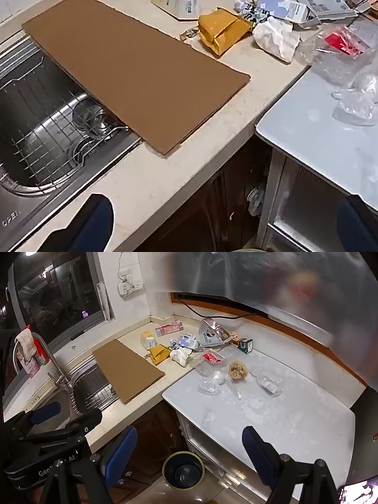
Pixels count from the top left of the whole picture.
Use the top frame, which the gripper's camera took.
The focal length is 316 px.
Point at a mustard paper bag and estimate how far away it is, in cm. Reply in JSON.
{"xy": [222, 29], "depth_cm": 45.2}
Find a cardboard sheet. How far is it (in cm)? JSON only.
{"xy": [135, 70], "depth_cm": 44.5}
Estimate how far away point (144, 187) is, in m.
0.33
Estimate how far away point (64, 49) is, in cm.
49.4
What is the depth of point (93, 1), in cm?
60.1
